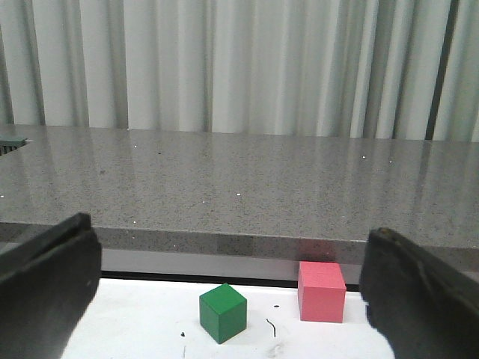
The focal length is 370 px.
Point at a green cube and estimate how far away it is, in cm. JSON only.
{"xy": [221, 304], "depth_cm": 49.4}
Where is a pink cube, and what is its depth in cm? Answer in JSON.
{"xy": [322, 287], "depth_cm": 51.5}
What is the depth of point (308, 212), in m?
0.656
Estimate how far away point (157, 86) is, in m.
1.196
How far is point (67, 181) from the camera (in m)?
0.774
